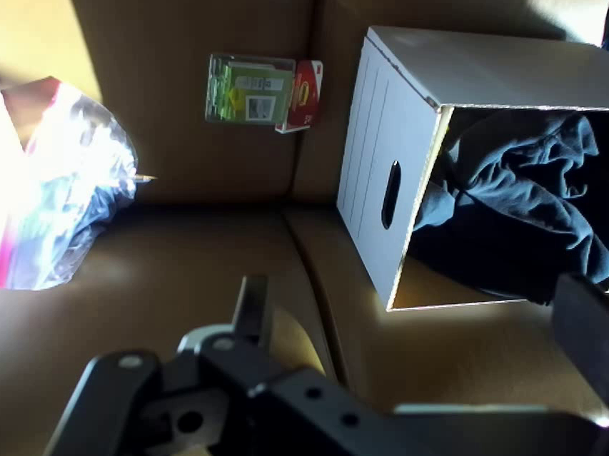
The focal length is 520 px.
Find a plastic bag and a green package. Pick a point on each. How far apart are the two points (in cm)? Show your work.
Plastic bag: pixel (73, 193), depth ≈ 68.8 cm
Green package: pixel (253, 92), depth ≈ 73.7 cm
Difference across the image ≈ 27.4 cm
Depth difference = 73.7 - 68.8 = 4.9 cm
Distance = sqrt(difference across the image^2 + depth difference^2) = sqrt(27.4^2 + 4.9^2) = 27.8 cm
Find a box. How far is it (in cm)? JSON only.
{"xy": [382, 128], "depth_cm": 71.2}
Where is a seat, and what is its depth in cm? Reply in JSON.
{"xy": [179, 153], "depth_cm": 77.7}
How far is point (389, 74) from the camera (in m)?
0.674
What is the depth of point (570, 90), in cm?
64.8
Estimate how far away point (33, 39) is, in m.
0.629
